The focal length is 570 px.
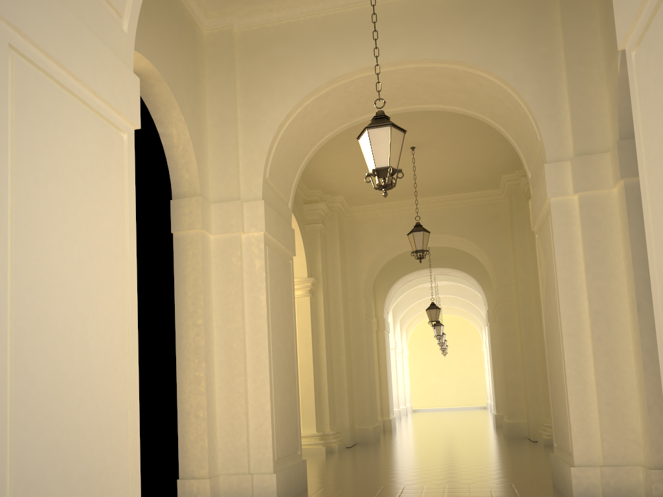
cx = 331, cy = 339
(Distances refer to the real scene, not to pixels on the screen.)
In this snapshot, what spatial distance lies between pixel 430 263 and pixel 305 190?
23.6 ft

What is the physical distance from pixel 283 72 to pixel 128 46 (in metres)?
3.54

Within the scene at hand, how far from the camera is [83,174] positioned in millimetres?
3817

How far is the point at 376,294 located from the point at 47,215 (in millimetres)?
17243

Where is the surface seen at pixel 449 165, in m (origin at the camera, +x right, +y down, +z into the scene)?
(2.78, -4.08, 13.36)

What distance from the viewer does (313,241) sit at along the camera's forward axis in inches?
568

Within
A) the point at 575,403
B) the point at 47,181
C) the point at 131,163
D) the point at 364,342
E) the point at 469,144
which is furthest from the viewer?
the point at 364,342

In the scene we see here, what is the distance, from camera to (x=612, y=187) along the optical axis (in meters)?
6.50

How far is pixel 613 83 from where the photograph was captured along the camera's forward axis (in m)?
6.34

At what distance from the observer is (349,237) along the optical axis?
1607 cm

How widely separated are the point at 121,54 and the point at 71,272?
1936 millimetres

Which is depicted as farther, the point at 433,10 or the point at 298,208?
the point at 298,208

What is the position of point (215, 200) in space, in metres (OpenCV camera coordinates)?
(-1.55, -1.86, 7.60)

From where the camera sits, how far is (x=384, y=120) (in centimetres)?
555

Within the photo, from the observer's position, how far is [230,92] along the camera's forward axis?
7688 mm

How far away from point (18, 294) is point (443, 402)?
39.5 meters

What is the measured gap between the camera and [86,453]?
364cm

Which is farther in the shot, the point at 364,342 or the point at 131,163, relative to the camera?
the point at 364,342

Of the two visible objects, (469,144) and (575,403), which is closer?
(575,403)

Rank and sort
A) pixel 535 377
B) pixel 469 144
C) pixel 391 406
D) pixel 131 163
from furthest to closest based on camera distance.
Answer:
pixel 391 406 > pixel 535 377 > pixel 469 144 > pixel 131 163

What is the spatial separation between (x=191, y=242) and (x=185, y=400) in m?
2.02

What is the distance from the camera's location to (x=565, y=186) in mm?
6709

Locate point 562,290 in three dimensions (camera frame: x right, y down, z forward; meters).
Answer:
(2.71, -0.56, 6.65)
